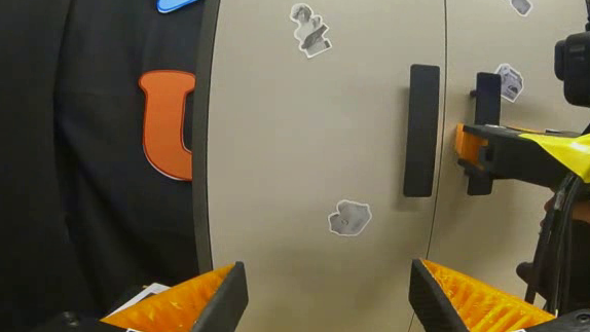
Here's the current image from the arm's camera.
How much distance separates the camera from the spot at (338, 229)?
About 34.9 centimetres
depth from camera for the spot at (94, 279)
About 72.4 centimetres
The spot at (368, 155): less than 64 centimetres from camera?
Yes
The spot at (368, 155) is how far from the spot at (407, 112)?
About 6.5 centimetres
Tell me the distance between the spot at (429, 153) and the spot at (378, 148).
About 5.4 centimetres
